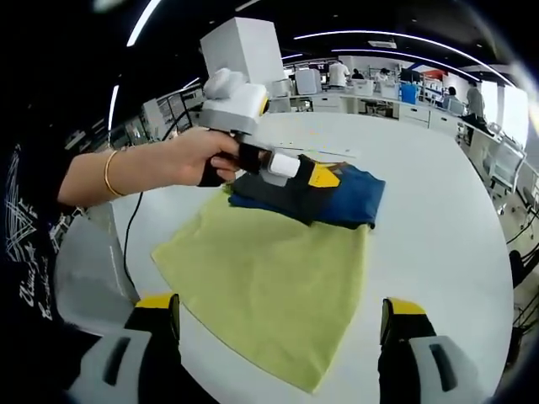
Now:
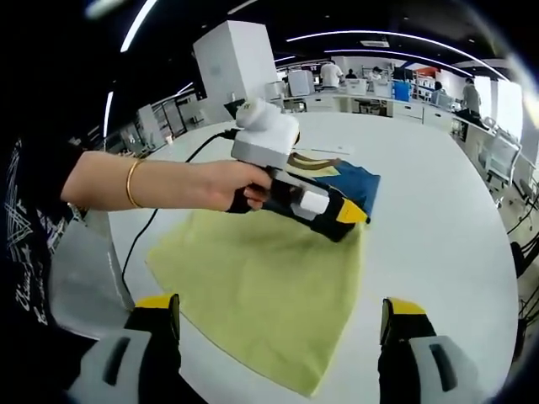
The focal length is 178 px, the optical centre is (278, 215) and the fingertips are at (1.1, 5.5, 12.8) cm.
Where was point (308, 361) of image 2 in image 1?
[312, 360]
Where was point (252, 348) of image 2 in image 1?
[259, 346]
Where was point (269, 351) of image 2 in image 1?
[275, 349]
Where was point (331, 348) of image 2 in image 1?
[333, 348]
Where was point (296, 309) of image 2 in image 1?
[301, 309]
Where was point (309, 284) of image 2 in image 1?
[314, 286]
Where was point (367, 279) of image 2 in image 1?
[370, 282]
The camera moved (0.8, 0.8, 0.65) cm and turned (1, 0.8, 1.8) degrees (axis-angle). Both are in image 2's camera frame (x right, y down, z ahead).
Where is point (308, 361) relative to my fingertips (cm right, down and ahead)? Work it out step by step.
Match in image 1: (312, 360)
Lens distortion: too large to triangulate
Depth ≈ 12.9 cm
Right of the camera ≈ 3.0 cm
Down from the camera ≈ 14.3 cm
Offset = (right, down, depth) - fingertips = (3.0, 14.3, 12.9) - (1.1, 5.5, 12.8) = (1.9, 8.8, 0.1) cm
Between the fingers? no
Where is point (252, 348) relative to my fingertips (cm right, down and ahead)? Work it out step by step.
Match in image 1: (259, 346)
Lens distortion: too large to triangulate
Depth ≈ 15.1 cm
Right of the camera ≈ -2.8 cm
Down from the camera ≈ 14.2 cm
Offset = (right, down, depth) - fingertips = (-2.8, 14.2, 15.1) - (1.1, 5.5, 12.8) = (-3.9, 8.7, 2.3) cm
Between the fingers? no
